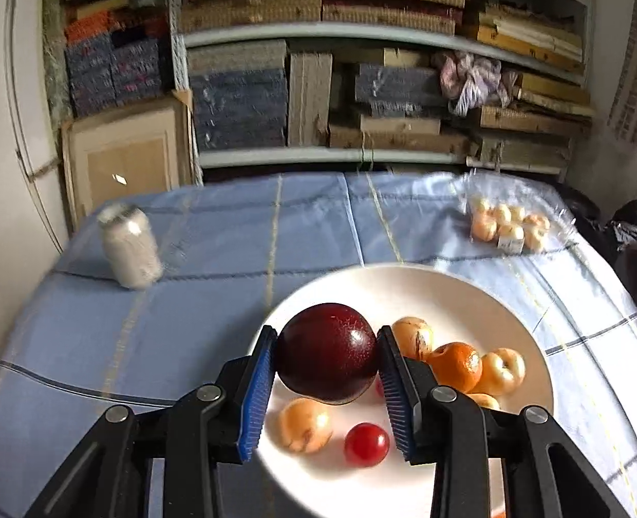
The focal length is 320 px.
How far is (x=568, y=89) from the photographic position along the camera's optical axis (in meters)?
0.984

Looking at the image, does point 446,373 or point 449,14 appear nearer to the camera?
point 446,373

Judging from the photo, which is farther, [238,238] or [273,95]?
[273,95]

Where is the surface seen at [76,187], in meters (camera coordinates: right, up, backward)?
(-1.080, 0.309, -1.076)

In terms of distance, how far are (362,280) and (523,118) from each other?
4.119ft

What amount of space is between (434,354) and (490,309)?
9.6cm

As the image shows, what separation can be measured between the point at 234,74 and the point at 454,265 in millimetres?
1110

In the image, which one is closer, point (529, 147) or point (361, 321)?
point (361, 321)

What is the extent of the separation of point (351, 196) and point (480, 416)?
45.7 centimetres

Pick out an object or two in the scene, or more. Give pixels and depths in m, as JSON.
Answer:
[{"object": "cherry tomato", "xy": [366, 444], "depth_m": 0.180}, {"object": "white plate", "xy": [502, 313], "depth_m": 0.268}, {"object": "dark red plum", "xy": [326, 351], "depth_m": 0.102}, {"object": "orange", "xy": [456, 365], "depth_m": 0.208}, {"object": "pale can", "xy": [130, 245], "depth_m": 0.305}, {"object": "blue tablecloth", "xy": [223, 238], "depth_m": 0.419}]

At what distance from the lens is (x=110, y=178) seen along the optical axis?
3.545 ft

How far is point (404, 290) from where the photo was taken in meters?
0.314

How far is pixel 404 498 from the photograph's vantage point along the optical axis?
0.165 metres

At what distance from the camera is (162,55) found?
987 mm

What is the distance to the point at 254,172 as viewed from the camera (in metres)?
1.313

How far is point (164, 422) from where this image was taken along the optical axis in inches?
2.72

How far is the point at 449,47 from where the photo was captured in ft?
3.238

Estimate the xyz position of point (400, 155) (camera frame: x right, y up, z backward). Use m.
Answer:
(0.343, 0.433, -1.242)
